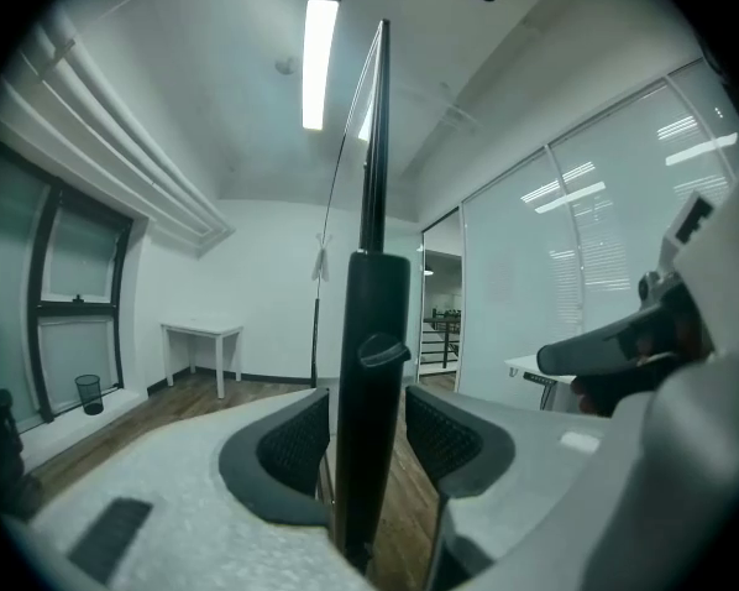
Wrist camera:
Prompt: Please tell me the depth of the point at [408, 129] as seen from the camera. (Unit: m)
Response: 2.071 metres

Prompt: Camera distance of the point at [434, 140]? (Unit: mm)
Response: 2358 millimetres

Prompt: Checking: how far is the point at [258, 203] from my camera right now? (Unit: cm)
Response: 233.3 centimetres

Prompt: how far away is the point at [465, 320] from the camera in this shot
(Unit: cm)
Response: 183.1 centimetres

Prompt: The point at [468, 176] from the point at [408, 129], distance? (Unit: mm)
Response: 1099 millimetres

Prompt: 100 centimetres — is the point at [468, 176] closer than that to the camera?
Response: No

